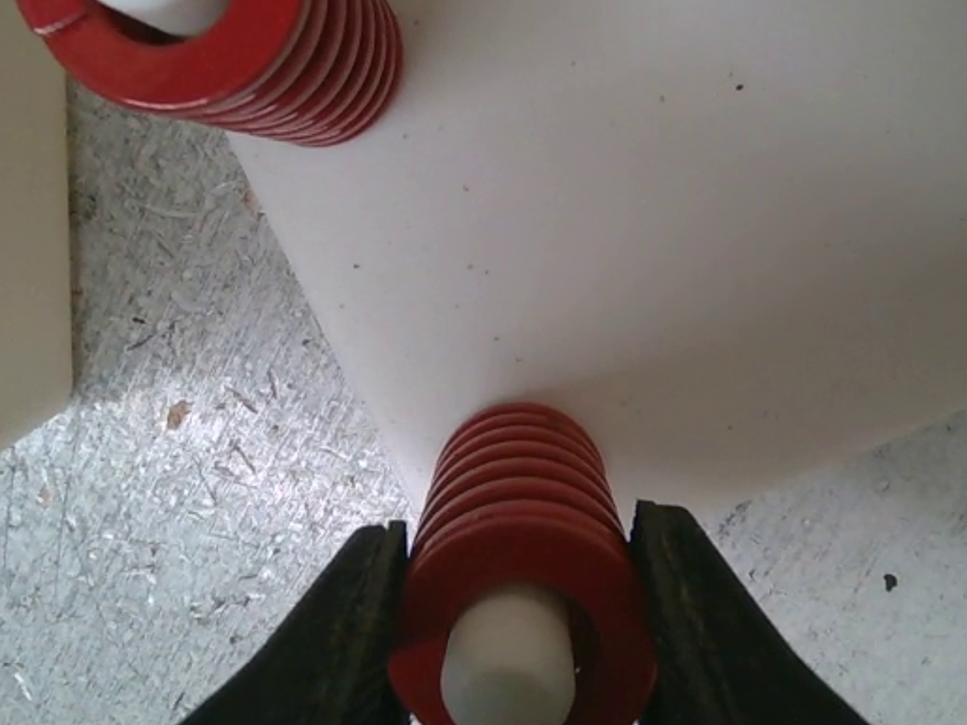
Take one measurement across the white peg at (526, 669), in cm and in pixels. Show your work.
Real span ≈ 1.3 cm
Edges: (443, 669), (572, 669)
Apparent span = 572 - 443 = 129 px
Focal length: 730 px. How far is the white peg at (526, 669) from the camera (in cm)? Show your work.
Distance from the camera = focal length * real span / apparent span = 730 * 1.3 / 129 = 7.4 cm
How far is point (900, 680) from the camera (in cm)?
14.7
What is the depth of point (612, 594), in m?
0.08
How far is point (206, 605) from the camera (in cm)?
15.1
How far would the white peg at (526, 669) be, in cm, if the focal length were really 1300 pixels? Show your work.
Distance from the camera = focal length * real span / apparent span = 1300 * 1.3 / 129 = 13.1 cm
